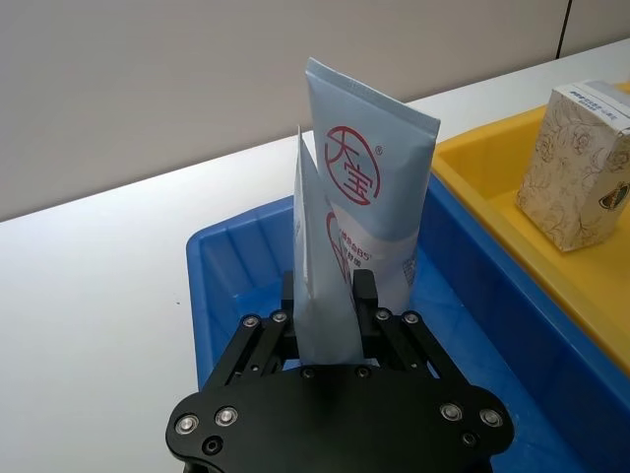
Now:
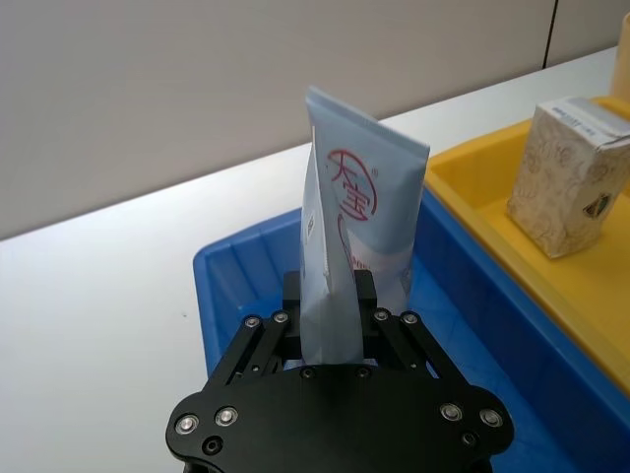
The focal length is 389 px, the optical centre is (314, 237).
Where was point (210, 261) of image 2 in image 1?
[204, 246]
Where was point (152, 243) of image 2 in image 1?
[146, 228]
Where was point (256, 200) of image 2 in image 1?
[255, 186]
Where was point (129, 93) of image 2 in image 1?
[126, 71]
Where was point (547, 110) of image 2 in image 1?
[564, 94]
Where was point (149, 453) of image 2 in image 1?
[135, 445]
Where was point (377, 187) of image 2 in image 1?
[381, 167]
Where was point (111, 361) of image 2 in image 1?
[100, 348]
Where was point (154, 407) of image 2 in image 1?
[142, 397]
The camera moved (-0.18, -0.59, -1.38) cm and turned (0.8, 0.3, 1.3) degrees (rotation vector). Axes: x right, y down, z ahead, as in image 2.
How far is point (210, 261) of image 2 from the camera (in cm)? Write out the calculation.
In image 1: (204, 246)
Lens distortion: small
Corrected for the turn = (204, 246) rotated by (-0.8, -0.3, -1.3) degrees = (202, 254)
Shift in x = 202 - 210 = -8 px, too small to triangulate
Depth ≈ 27.7 cm
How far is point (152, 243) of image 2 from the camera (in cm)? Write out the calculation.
In image 1: (146, 228)
Lens distortion: small
Corrected for the turn = (146, 228) rotated by (-0.8, -0.3, -1.3) degrees = (144, 237)
Shift in x = 144 - 152 = -8 px, too small to triangulate
Depth ≈ 38.4 cm
